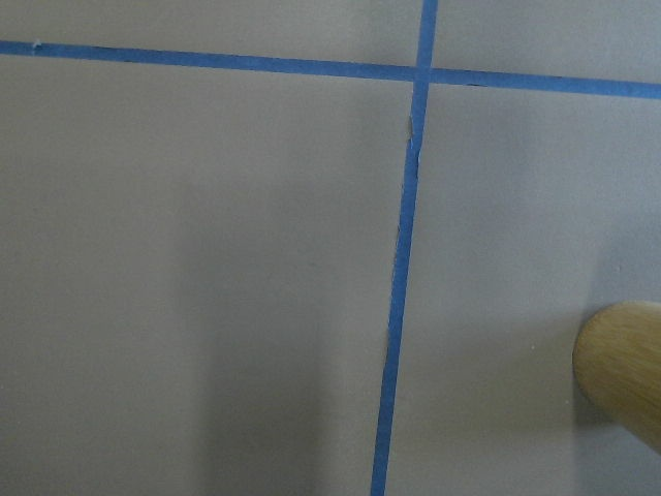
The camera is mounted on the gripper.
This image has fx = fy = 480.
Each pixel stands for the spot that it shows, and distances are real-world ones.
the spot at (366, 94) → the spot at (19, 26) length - 265 millimeters
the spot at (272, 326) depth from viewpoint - 344 millimeters
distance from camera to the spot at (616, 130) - 320 millimeters
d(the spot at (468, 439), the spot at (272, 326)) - 159 millimeters
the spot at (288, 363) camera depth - 343 millimeters
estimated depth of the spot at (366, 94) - 334 millimeters
